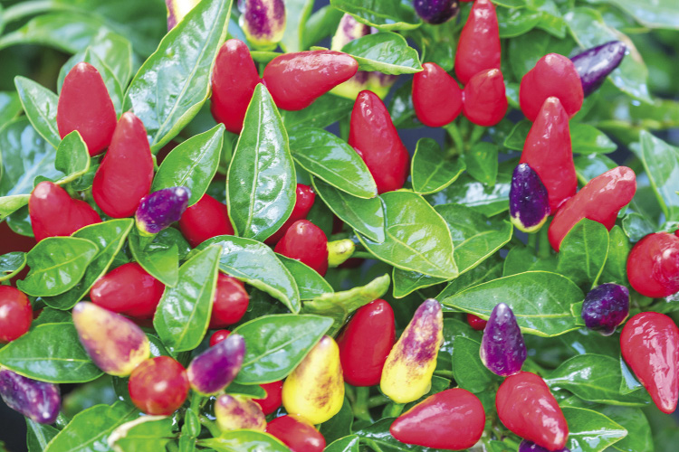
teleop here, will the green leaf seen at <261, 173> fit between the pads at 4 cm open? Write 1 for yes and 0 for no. 1
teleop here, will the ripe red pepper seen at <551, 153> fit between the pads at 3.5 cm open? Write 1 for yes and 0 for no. 1
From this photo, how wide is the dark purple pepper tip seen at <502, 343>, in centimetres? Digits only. 1.1
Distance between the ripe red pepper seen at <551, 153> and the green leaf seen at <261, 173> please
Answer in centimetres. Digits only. 8.5
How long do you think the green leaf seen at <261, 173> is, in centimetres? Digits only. 4.4
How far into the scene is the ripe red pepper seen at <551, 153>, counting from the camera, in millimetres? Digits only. 289
